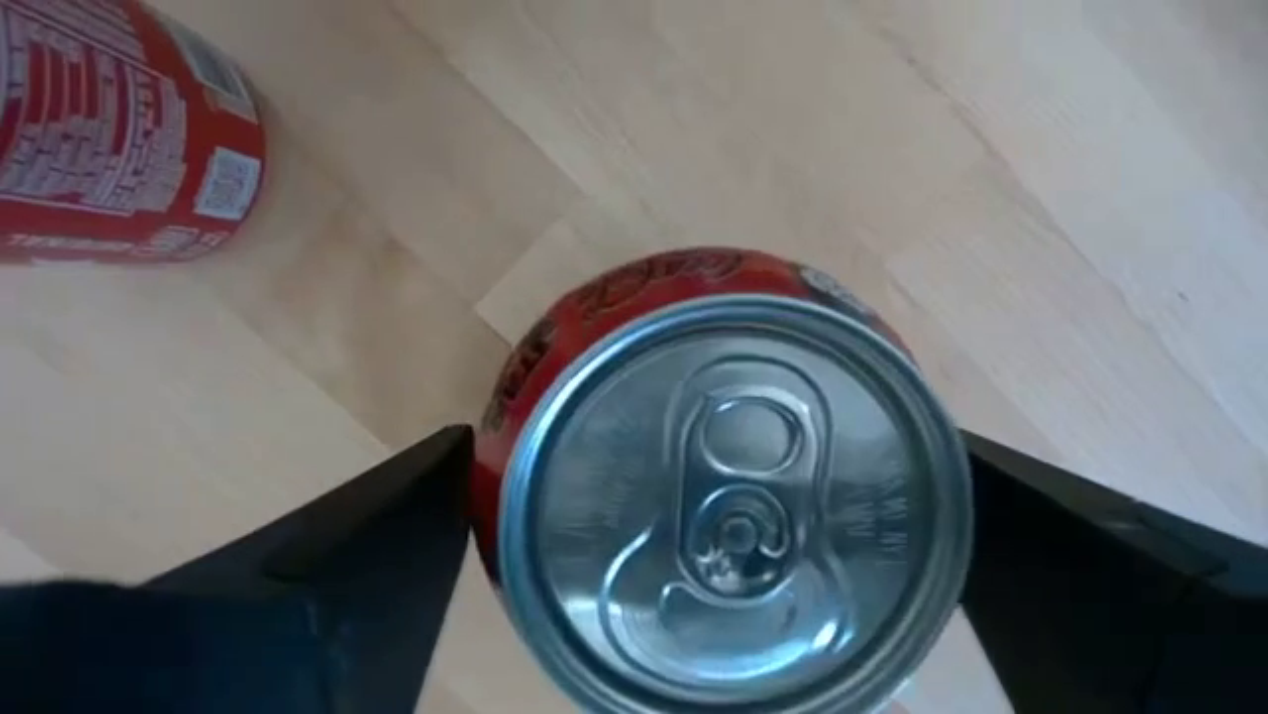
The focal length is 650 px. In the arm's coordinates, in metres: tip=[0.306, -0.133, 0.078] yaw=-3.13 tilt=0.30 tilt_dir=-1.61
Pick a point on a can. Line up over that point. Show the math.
Can: at (129, 118)
Spot straight below the gripper: (697, 468)
Gap right in the picture ≈ -0.107 m
Gap up in the picture ≈ 0.062 m
Picture right, in the arm's axes = (cos(yaw), sin(yaw)) = (cos(-3.13), sin(-3.13)) = (-1.000, -0.012)
Picture up, in the arm's axes = (-sin(yaw), cos(yaw)) = (0.012, -1.000)
Move = gap right × picture right + gap up × picture up = -0.107 × (-1.000, -0.012) + 0.062 × (0.012, -1.000) = (0.108, -0.061) m
New position = tip + move = (0.306, -0.133) + (0.108, -0.061) = (0.414, -0.194) m
Length of the move = √(0.108² + (-0.061)²) = 0.124 m
Lined up before moving (within 0.02 m)? 0.124 ≥ 0.02, so no
